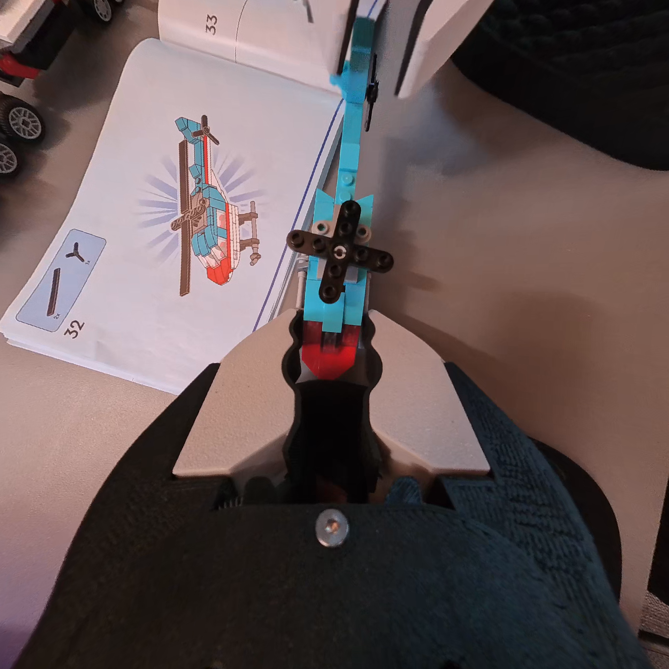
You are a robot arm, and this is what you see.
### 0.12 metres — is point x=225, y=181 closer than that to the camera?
No

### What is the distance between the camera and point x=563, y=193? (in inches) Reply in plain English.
The estimated depth of point x=563, y=193 from the camera is 6.7 inches.

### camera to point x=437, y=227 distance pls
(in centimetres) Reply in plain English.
In this image, the depth of point x=437, y=227 is roughly 16.4 centimetres.

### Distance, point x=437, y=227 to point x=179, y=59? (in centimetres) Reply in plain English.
Straight-line distance, point x=437, y=227 to point x=179, y=59: 18.6 centimetres.

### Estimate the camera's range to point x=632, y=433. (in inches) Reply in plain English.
From the viewpoint of this photo, point x=632, y=433 is 5.9 inches away.

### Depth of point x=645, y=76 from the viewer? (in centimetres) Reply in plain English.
In camera coordinates, point x=645, y=76 has a depth of 16.0 centimetres.

